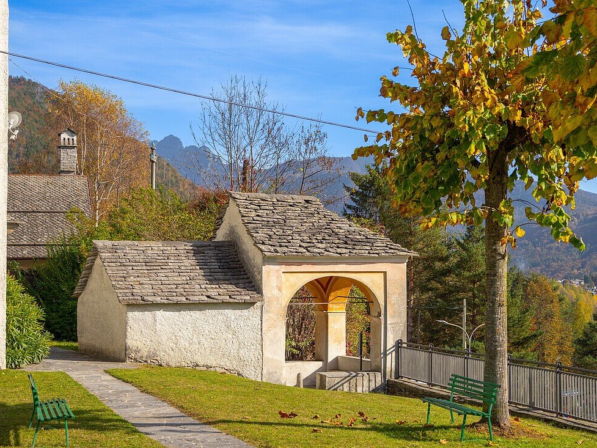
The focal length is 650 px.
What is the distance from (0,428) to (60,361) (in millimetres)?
7629

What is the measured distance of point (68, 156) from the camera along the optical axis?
4204 cm

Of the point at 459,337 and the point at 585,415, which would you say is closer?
the point at 585,415

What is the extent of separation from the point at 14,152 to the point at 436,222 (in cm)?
7284

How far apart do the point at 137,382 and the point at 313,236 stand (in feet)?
22.7

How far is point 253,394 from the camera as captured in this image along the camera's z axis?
41.6 ft

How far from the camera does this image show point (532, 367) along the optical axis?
13549 millimetres

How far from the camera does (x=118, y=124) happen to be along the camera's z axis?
2088 inches

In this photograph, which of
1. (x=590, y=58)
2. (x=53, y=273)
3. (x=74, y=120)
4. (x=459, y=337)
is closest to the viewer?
(x=590, y=58)

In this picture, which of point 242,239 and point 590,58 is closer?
point 590,58

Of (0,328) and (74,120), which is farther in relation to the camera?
(74,120)

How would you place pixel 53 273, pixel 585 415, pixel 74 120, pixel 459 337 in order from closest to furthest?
pixel 585 415 < pixel 53 273 < pixel 459 337 < pixel 74 120

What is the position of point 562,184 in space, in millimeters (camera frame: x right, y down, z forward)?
(3804, -564, 9318)

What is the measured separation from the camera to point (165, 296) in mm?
16247

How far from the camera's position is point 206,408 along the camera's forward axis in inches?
420

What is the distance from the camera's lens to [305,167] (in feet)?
112

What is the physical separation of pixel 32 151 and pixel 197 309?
50.8 m

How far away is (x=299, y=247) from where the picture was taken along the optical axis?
1760cm

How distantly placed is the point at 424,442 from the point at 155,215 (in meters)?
19.5

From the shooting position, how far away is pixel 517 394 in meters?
13.6

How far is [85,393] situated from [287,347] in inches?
541

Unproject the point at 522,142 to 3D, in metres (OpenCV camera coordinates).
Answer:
(3.16, -1.15, 9.13)

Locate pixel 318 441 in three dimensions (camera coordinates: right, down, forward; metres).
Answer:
(0.26, 2.88, 8.63)
